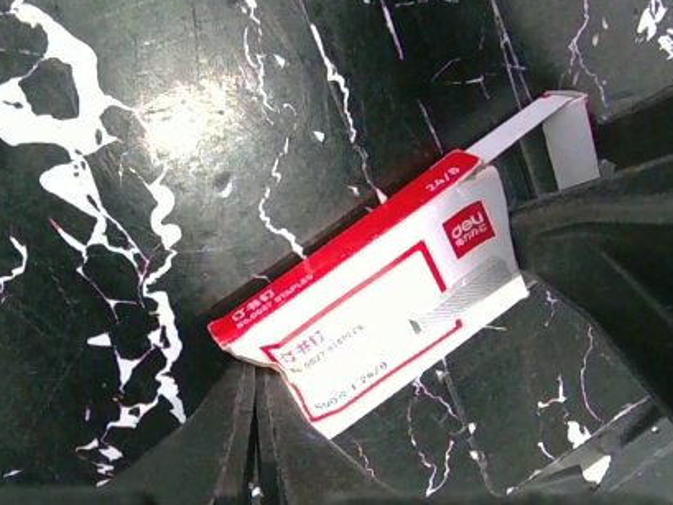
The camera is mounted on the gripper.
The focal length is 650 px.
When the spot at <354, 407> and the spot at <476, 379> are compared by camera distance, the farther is the spot at <476, 379>.
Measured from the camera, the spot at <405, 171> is 0.15 m away.
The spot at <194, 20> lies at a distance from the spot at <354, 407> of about 0.09 m.
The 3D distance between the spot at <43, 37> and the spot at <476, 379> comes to 0.14 m.
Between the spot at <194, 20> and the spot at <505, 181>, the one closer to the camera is the spot at <194, 20>.
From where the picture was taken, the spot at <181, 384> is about 0.14 m away.
